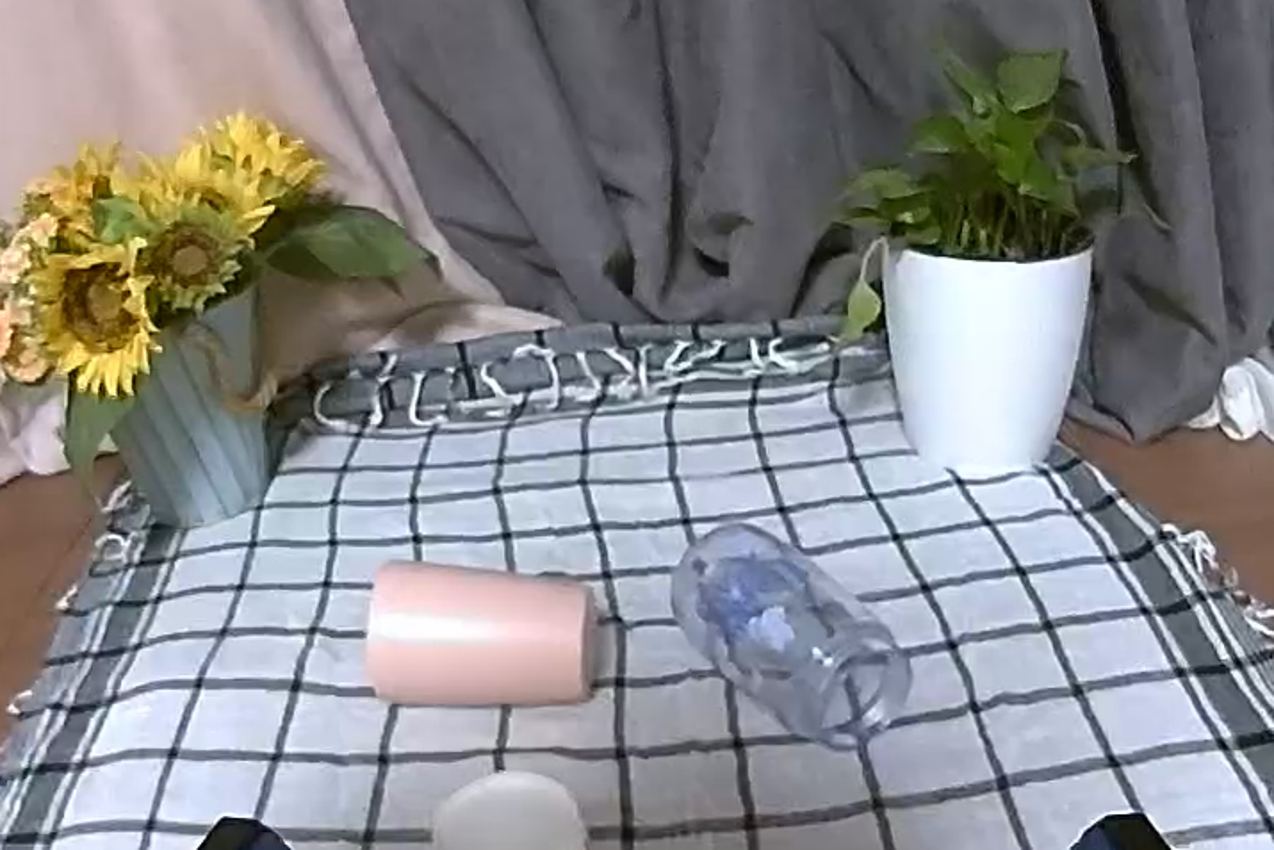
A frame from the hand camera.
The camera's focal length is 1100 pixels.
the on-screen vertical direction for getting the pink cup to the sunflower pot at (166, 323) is up
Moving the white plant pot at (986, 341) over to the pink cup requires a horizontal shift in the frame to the left.
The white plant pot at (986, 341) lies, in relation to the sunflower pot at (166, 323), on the right side of it in the image.
